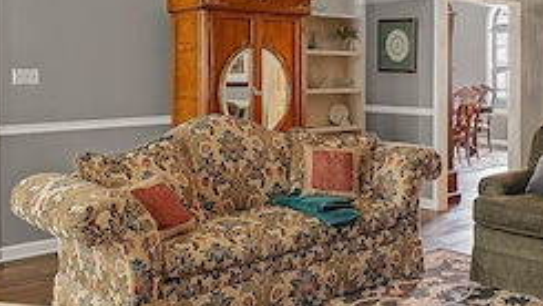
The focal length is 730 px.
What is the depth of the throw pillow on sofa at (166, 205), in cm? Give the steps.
Opposite edges: (144, 181), (183, 233)
Actual span ≈ 31.2 cm
Span in the image = √((183 - 144)² + (233 - 181)²) = 65 px
Depth = focal length · actual span / span in the image = 730 · 31.2 / 65 = 350.4 cm
